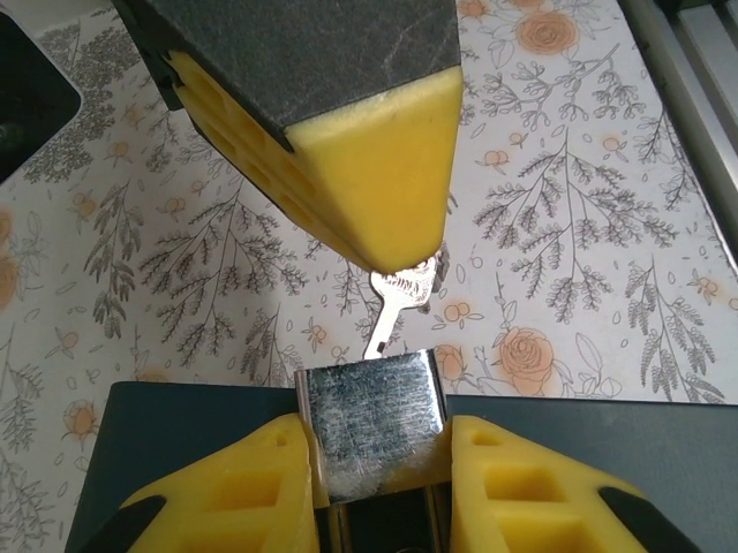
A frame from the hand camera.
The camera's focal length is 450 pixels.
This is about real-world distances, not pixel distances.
The estimated distance from the spot at pixel column 208, row 81 to the spot at pixel column 488, row 83 is 250 millimetres.
The spot at pixel column 382, row 498 has a depth from the camera of 84 millimetres.
The Euclidean distance from the spot at pixel column 534, row 183 to the spot at pixel column 44, row 183 measures 324 millimetres.
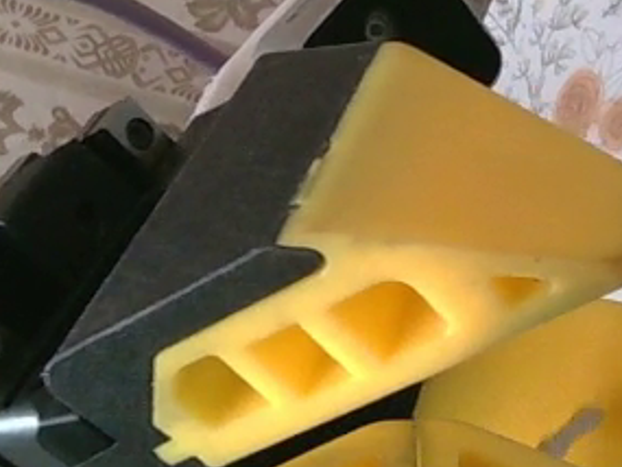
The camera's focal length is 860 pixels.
The estimated distance from the spot at pixel column 77, row 18 to the spot at pixel column 503, row 265 is 543 millimetres.
The spot at pixel column 247, row 448 has a depth from the camera of 111 millimetres.
The Euclidean distance from the spot at pixel column 186, row 223 to the spot at pixel column 603, row 426 measures 62 millimetres.
